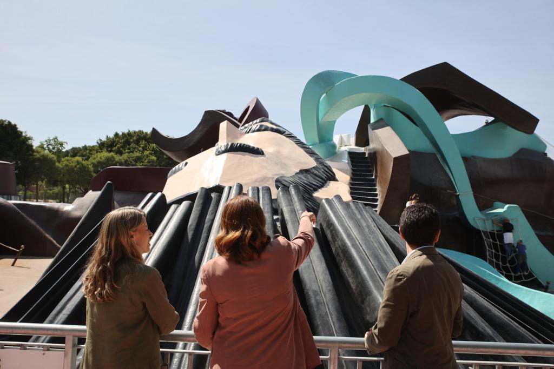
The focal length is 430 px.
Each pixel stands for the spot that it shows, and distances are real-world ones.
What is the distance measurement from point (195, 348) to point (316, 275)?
1.02 m

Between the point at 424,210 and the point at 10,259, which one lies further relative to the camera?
the point at 10,259

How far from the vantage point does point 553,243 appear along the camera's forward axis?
43.3 feet

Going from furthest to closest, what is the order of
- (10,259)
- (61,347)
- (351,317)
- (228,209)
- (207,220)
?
1. (10,259)
2. (207,220)
3. (351,317)
4. (61,347)
5. (228,209)

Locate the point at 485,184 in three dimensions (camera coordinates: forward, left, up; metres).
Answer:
(13.32, -6.48, 0.00)

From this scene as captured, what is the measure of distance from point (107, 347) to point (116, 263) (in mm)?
325

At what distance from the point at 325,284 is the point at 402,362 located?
1276 millimetres

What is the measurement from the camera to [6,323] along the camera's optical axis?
75.7 inches

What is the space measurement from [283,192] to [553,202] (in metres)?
12.6

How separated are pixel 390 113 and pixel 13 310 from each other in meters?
11.3

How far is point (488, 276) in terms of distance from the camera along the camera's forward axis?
30.7 ft

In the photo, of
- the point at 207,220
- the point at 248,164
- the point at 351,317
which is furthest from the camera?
the point at 248,164

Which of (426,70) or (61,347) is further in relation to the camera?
(426,70)

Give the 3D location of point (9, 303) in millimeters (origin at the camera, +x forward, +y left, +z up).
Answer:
(6398, 4005, -1782)

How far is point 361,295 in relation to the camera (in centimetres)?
279

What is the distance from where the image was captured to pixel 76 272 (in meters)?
3.15

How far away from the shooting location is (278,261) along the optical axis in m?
1.59

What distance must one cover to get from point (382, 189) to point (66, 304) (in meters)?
8.94

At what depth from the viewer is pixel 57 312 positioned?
8.73 ft

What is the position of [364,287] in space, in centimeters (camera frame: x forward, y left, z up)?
(281, -57, -68)

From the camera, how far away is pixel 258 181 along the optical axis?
22.9 ft

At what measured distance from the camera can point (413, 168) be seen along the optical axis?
487 inches
